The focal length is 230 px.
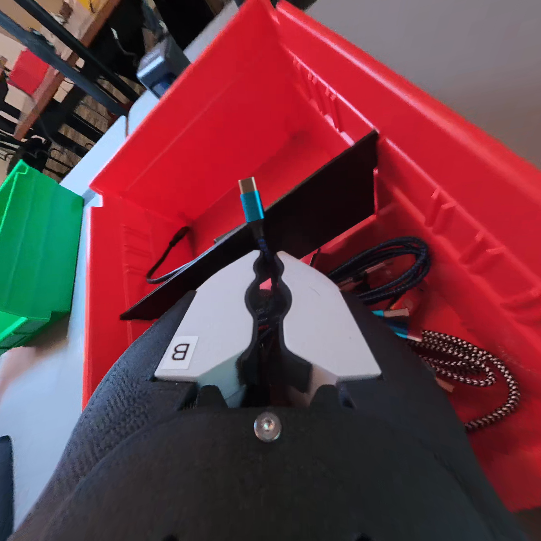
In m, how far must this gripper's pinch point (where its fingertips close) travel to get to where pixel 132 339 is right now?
0.112

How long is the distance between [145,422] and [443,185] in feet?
0.404

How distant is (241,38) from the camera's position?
6.63 inches

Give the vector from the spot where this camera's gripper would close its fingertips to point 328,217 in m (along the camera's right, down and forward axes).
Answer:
(0.040, -0.031, -0.003)

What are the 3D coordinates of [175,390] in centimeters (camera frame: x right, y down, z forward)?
(-2.4, 3.1, 5.9)

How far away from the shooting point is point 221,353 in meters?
0.073

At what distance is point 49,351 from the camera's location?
0.377m

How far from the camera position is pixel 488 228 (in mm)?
79

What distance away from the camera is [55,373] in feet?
1.142

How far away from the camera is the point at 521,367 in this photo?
0.102 m

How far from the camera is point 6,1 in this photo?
1.004 meters

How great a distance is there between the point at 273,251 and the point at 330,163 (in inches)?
2.80

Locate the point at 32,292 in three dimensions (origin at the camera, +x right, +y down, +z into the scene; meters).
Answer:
(-0.358, 0.032, 0.341)

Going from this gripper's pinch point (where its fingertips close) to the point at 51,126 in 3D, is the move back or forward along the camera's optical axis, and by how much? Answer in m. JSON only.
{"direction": "forward", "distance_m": 1.341}

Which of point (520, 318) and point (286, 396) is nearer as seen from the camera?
point (286, 396)

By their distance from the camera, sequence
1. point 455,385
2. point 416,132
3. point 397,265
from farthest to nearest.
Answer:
point 397,265 → point 455,385 → point 416,132

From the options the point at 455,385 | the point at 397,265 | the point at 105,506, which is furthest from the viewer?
the point at 397,265

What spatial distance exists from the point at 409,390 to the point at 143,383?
0.073m

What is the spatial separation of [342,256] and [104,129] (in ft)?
9.536

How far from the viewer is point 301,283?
0.350ft

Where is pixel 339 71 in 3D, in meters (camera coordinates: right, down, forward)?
(0.035, -0.101, 0.116)

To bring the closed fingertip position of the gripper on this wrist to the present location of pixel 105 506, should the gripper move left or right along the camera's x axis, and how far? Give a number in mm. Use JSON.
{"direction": "left", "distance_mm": 27}

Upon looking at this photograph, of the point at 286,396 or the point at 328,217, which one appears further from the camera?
the point at 328,217

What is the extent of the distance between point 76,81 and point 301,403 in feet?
2.464

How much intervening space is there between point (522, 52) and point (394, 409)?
261 mm

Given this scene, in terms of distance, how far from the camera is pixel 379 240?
0.172 metres

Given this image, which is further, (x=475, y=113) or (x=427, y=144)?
(x=475, y=113)
